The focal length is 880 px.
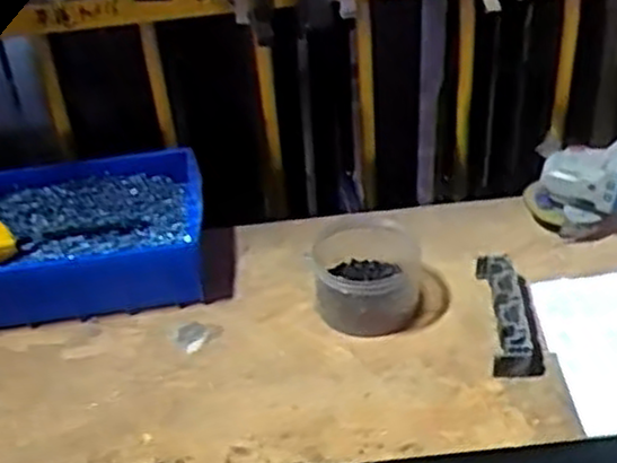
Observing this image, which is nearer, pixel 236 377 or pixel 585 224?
pixel 236 377

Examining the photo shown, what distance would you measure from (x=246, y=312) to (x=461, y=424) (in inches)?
10.74

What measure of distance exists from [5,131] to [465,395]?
0.69 metres

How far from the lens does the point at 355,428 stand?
0.84 m

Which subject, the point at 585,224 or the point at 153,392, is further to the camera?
the point at 585,224

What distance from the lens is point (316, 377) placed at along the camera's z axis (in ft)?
2.94

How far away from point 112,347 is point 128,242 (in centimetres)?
12.9

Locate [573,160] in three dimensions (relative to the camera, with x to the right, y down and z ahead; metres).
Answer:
(0.316, -0.084, 1.053)

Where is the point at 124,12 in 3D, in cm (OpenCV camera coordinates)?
(-22.2, -26.4, 106.2)

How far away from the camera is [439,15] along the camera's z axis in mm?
2134

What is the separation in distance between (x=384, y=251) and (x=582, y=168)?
0.25 metres

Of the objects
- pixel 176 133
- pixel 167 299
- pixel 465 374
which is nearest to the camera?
pixel 465 374

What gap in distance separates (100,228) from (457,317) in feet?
1.36

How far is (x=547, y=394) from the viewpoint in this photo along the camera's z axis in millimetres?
871

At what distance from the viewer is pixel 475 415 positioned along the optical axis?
0.85 meters

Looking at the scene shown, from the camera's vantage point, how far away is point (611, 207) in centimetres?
103.2

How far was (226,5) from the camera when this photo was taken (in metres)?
1.09

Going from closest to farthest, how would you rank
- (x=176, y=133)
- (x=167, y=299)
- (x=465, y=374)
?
1. (x=465, y=374)
2. (x=167, y=299)
3. (x=176, y=133)

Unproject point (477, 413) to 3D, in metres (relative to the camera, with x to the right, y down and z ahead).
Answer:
(0.164, 0.177, 0.854)

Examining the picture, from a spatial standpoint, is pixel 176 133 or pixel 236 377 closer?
pixel 236 377

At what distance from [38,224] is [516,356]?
54.9cm

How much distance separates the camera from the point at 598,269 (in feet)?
3.35

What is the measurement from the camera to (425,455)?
2.710ft
